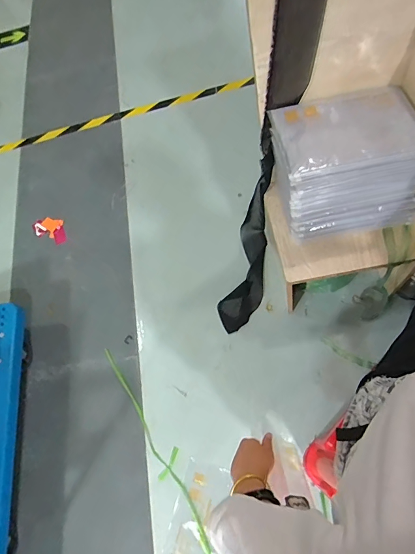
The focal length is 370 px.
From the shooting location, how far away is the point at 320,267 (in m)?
0.91

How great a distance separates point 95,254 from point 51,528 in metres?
0.92

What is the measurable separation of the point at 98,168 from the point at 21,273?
21.66 inches

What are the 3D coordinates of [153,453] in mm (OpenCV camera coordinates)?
(-163, 538, 1153)

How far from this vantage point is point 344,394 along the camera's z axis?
1.08m

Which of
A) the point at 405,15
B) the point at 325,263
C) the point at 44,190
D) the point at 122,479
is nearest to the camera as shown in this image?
the point at 405,15

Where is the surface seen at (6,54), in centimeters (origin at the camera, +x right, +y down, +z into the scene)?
(-99.5, -110.7, 186.8)

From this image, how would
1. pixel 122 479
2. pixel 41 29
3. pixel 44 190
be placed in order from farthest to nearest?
1. pixel 41 29
2. pixel 44 190
3. pixel 122 479

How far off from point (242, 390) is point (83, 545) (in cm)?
63.4

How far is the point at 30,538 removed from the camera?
1136 mm

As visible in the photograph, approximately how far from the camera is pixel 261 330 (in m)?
1.21

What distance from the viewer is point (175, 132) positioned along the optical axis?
1.63 meters

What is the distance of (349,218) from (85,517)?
3.739 feet

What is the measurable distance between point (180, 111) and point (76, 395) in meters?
1.17

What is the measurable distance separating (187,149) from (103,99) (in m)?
0.44

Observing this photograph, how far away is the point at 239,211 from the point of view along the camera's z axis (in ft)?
4.70

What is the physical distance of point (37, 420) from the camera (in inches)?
49.40

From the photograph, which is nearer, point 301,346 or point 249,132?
point 301,346

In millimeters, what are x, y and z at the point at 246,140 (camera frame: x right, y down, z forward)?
(179, -624, 1676)

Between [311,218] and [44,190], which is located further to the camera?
[44,190]

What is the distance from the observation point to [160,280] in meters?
1.31

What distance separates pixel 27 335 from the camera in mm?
1362
